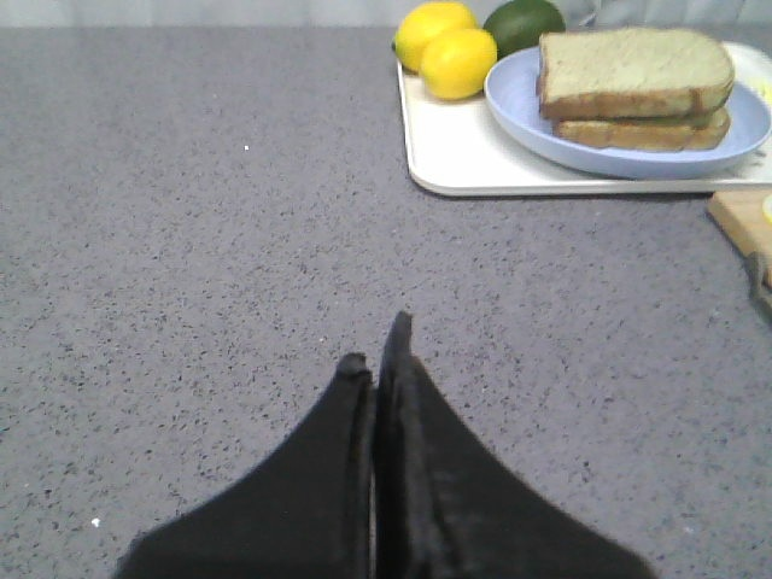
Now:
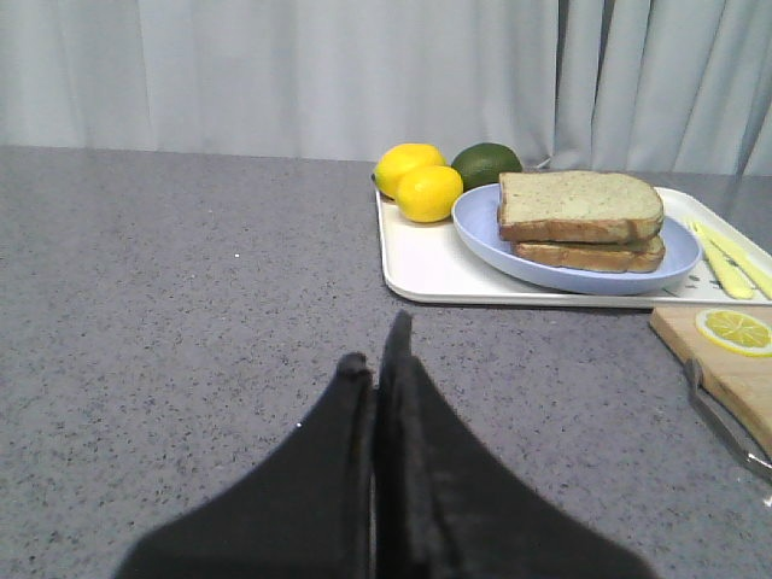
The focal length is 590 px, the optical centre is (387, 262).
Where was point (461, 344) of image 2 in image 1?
[495, 243]
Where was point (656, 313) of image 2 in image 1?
[717, 198]
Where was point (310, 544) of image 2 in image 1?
on the gripper
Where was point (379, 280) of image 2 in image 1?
[403, 171]
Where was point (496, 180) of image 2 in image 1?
[535, 43]
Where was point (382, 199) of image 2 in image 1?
[405, 73]
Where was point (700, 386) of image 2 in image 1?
[763, 283]
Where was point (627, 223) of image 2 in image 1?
[690, 93]
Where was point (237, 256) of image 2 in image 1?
[246, 148]
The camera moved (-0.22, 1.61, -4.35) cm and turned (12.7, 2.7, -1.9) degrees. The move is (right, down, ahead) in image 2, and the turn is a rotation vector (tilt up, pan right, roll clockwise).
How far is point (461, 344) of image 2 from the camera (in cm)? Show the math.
Same point in image 1: (495, 243)
Lens distortion: small
With the camera's turn undone = (495, 243) rotated by (-12.7, -2.7, 1.9) degrees = (466, 378)
Parallax in y = 378 - 344 = 34 px
Pixels from centre = 378 - 262 = 116 px
Depth = (focal length · move down - pixels from centre · move ahead) / parallax = (590 · 1.61 - 116 · (-4.35)) / 34 = (949.9 - (-504.6)) / 34 = 1454.5 / 34 = 42.8 cm
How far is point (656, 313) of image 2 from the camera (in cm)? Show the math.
Same point in image 1: (717, 198)
Lens distortion: small
With the camera's turn undone = (717, 198) rotated by (-12.7, -2.7, 1.9) degrees = (682, 340)
Parallax in y = 340 - 313 = 27 px
Pixels from centre = 340 - 262 = 78 px
Depth = (focal length · move down - pixels from centre · move ahead) / parallax = (590 · 1.61 - 78 · (-4.35)) / 27 = (949.9 - (-339.3)) / 27 = 1289.2 / 27 = 47.7 cm
